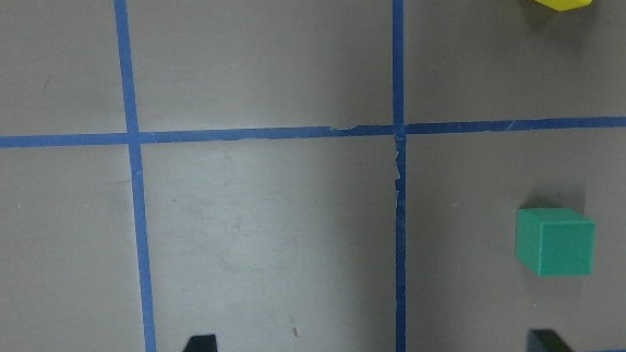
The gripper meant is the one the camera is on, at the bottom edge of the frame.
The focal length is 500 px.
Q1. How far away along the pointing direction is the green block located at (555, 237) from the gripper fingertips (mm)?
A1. 275 mm

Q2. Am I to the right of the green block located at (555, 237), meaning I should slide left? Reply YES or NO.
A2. NO

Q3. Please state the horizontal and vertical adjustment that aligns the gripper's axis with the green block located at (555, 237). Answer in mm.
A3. 184 mm to the right, then 37 mm down

